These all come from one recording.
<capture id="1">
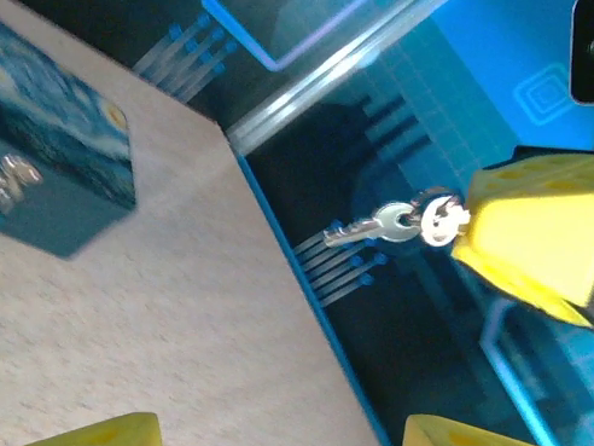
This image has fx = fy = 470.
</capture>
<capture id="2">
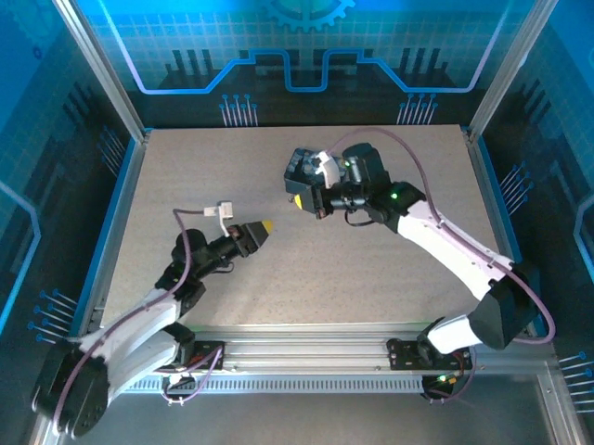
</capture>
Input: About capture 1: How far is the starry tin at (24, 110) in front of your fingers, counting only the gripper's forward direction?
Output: The starry tin at (24, 110): 248 millimetres.
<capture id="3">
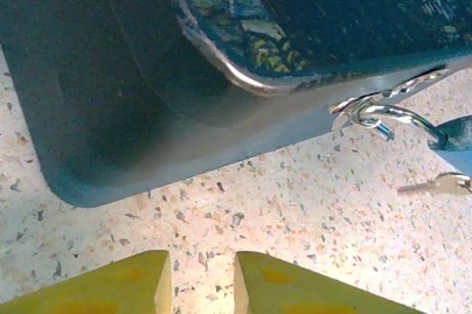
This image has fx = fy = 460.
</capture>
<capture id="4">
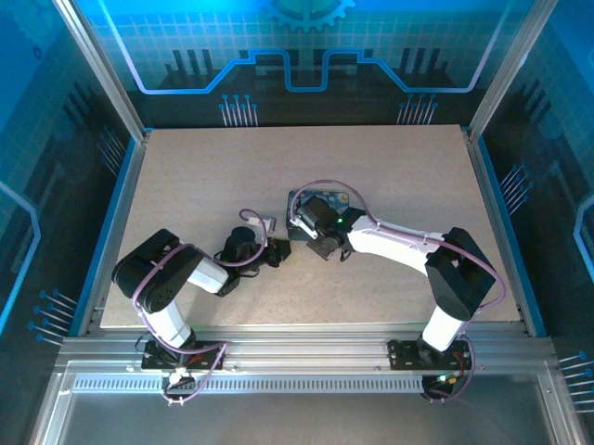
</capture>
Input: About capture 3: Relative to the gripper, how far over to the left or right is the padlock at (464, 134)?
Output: Roughly 77 millimetres to the right for the padlock at (464, 134).
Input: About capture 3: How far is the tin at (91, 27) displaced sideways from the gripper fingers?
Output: 21 millimetres to the left, approximately.
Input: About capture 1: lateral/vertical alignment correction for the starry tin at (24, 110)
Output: Roughly 171 millimetres to the left and 24 millimetres up.
